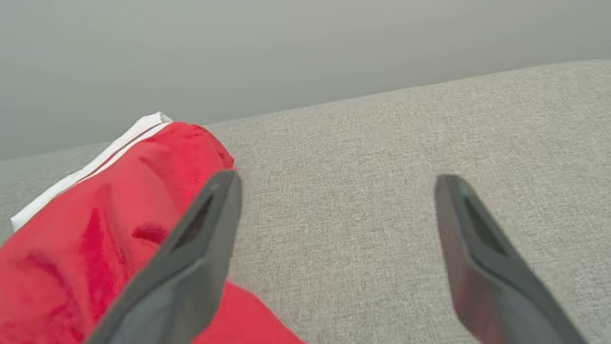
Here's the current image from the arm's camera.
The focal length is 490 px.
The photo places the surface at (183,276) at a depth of three inches.
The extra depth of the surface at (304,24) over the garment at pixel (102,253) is fourteen inches.
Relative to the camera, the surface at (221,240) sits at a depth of four inches.
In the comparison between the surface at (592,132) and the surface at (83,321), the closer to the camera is the surface at (83,321).
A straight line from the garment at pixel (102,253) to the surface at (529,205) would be nine inches long.
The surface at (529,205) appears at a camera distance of eleven inches.
